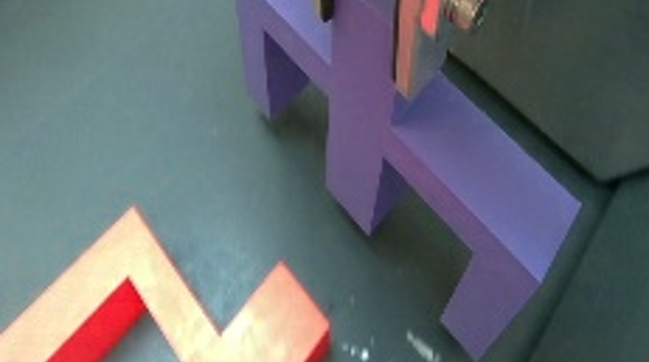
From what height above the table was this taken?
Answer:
The camera is 21.6 cm above the table.
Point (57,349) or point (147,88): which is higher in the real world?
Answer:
The one that's higher is point (57,349).
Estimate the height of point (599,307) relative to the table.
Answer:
Point (599,307) is 2.1 cm above the table.
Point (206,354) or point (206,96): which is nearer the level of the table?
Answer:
The one that's lower is point (206,96).
